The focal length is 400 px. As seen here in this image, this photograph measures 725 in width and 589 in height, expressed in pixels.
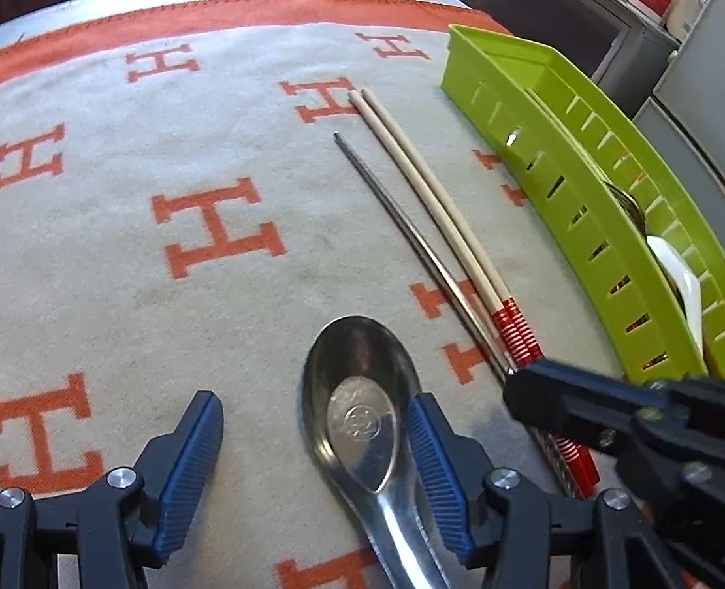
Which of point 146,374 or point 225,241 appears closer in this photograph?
point 146,374

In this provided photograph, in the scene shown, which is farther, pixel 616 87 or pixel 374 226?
pixel 616 87

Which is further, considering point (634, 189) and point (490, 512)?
point (634, 189)

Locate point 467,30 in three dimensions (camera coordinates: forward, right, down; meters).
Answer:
(0.222, 0.075, -0.176)

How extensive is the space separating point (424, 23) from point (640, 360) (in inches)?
13.04

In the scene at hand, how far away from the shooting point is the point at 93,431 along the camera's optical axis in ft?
0.341

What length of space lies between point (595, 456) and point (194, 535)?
15.8cm

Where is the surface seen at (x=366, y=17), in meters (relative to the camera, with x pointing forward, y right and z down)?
(0.291, 0.010, -0.241)

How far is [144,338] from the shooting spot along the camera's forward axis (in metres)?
0.124

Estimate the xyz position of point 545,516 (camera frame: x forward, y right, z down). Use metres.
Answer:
(0.065, 0.038, 0.044)

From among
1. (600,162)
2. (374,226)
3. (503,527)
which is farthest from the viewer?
(600,162)

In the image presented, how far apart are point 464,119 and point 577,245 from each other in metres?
0.109

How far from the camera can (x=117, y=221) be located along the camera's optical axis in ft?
0.467

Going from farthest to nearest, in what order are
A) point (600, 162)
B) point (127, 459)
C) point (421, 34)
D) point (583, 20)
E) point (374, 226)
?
point (583, 20) → point (421, 34) → point (600, 162) → point (374, 226) → point (127, 459)

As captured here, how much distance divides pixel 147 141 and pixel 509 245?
0.185m

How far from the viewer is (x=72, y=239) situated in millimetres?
133

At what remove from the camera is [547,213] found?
7.91 inches

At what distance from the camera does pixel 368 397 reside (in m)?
0.127

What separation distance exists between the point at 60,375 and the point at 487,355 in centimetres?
16.0

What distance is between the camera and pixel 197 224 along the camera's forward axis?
151 mm

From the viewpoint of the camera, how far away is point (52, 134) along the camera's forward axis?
15.6 cm

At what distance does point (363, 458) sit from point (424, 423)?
27 mm

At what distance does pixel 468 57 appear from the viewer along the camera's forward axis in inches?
8.31
